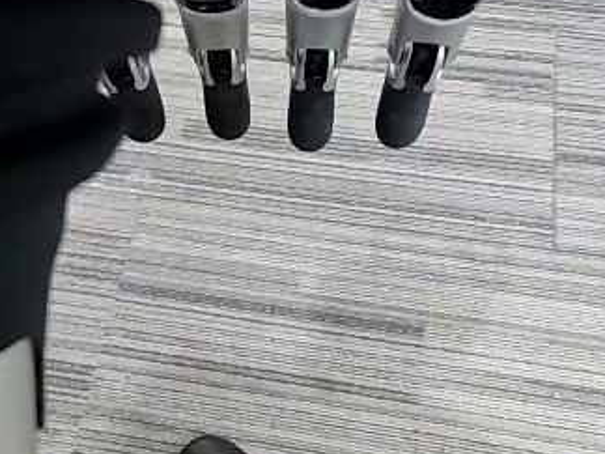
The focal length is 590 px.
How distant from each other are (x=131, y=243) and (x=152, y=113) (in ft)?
1.503

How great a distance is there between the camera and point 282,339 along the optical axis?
1.862 feet

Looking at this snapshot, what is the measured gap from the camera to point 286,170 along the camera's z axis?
0.644 meters

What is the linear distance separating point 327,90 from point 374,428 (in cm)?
43.3

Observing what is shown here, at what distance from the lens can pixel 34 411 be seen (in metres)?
0.084

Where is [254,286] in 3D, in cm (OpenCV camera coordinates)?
(-5.0, 6.1, 58.9)

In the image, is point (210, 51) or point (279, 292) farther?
point (279, 292)

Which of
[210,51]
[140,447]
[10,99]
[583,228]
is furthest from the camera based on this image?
[583,228]

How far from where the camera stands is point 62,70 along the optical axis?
0.060 meters

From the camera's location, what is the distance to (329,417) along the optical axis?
53.9 centimetres

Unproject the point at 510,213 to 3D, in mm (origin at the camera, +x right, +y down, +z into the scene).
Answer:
(215, -12, 631)

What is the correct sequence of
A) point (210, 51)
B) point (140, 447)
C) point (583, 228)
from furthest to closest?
point (583, 228)
point (140, 447)
point (210, 51)

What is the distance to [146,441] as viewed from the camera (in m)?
0.527

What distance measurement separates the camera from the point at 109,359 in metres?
0.557

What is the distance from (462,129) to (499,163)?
55mm

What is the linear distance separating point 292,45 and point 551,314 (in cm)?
51.5

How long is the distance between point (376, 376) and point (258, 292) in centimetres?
14.1

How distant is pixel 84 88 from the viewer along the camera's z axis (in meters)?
0.065

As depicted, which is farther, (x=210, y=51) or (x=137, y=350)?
(x=137, y=350)

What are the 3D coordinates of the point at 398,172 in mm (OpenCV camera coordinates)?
(102, -57, 646)

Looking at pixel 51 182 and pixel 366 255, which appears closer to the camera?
pixel 51 182

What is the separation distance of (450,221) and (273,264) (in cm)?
19.1

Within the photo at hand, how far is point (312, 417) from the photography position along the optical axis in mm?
538
